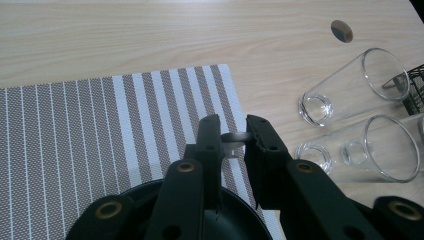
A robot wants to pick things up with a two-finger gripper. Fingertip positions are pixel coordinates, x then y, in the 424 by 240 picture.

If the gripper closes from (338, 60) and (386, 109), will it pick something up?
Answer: Yes

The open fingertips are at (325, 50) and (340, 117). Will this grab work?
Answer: No

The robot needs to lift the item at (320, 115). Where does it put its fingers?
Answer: [[341, 56], [381, 118]]

